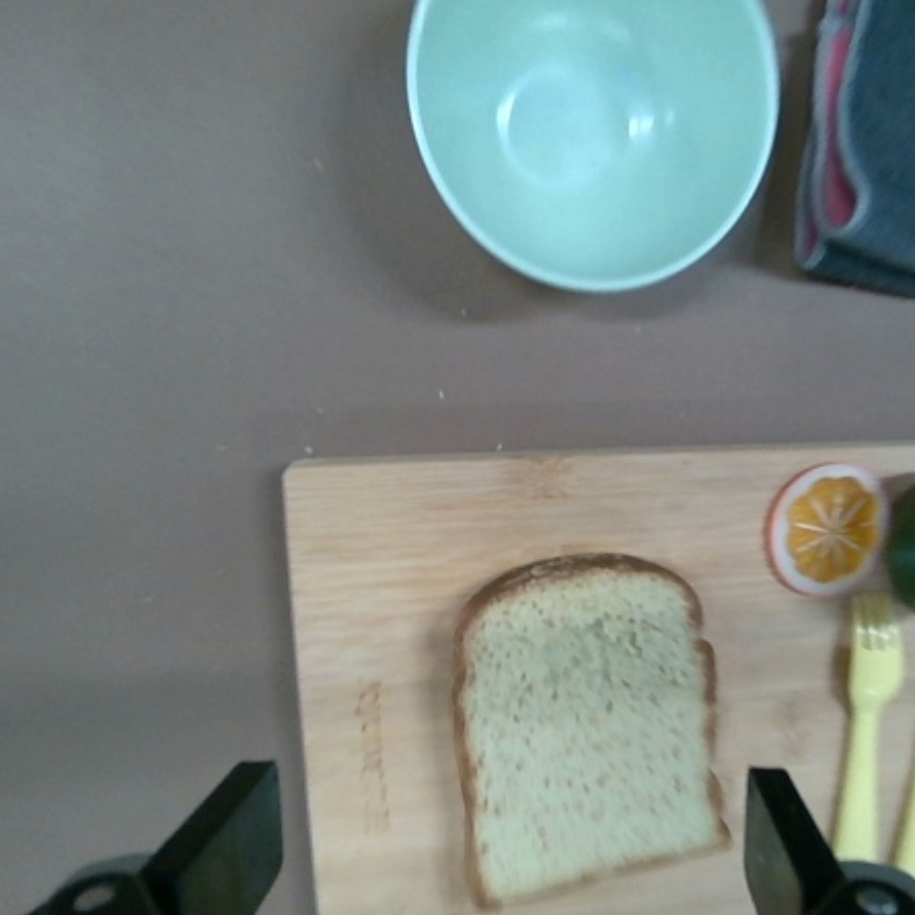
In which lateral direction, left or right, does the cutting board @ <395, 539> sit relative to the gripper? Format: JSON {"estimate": "left"}
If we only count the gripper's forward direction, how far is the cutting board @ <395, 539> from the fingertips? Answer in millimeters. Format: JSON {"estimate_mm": 148}
